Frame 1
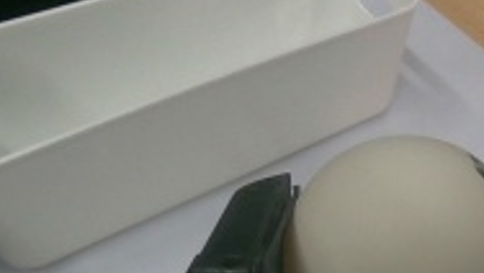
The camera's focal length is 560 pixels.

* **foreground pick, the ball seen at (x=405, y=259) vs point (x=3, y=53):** ball seen at (x=405, y=259)
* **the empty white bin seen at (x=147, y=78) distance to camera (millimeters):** 392
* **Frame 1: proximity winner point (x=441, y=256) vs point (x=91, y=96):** point (x=441, y=256)
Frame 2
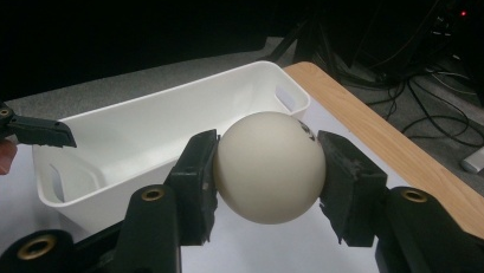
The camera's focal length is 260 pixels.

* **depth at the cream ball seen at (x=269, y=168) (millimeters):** 79
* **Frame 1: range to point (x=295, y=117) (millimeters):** 343
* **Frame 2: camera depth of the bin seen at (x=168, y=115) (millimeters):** 316
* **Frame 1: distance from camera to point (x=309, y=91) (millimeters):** 333
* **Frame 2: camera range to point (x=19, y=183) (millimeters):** 309
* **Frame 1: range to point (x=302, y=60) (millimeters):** 311
